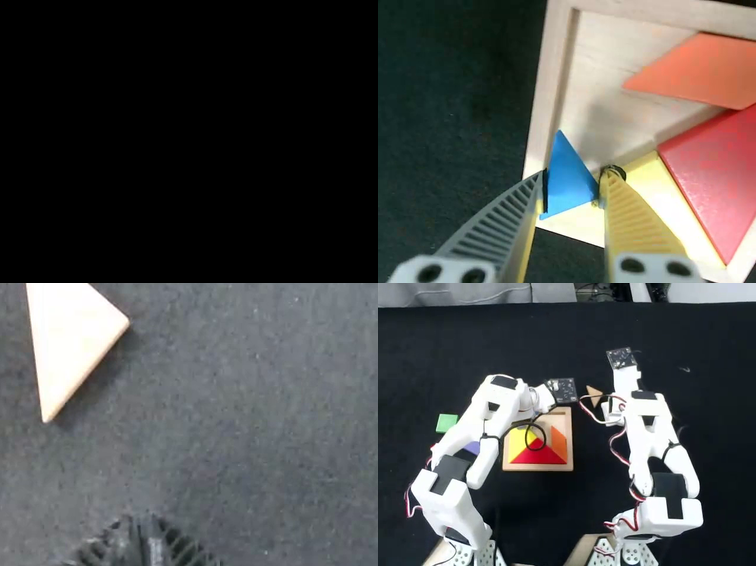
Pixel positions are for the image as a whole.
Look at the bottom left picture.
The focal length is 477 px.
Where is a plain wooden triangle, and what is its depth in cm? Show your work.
Pixel: (62, 323)
Edges: (31, 324), (122, 313)
Apparent span = √((122 − 31)² + (324 − 313)²) = 92 px
Actual span ≈ 2.3 cm
Distance = focal length × actual span / apparent span = 477 × 2.3 / 92 = 11.9 cm
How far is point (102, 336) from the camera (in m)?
0.122
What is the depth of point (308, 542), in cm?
14.0
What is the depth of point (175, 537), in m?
0.119
